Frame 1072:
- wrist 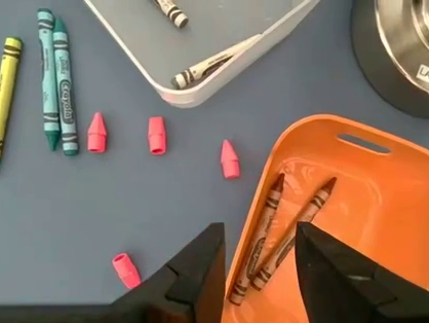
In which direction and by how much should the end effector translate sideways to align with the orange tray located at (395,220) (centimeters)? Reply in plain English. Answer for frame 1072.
About 9.6 cm right, I think.
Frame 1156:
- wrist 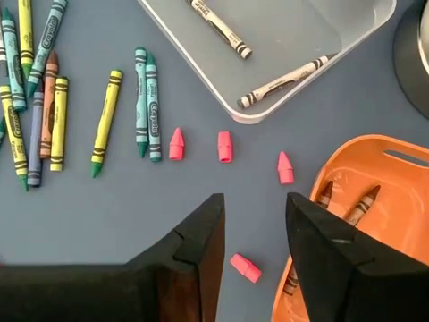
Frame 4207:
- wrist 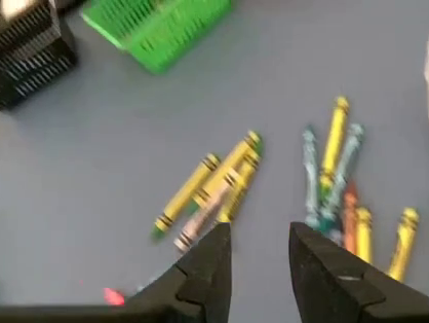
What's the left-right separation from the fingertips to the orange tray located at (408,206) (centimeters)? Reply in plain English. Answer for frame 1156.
About 12.7 cm right.
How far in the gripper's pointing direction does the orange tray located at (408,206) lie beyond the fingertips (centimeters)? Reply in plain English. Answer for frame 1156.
10.1 cm more.
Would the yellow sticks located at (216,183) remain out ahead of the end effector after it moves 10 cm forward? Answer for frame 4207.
yes
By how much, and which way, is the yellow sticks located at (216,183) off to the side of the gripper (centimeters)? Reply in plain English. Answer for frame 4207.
2.3 cm left, approximately.
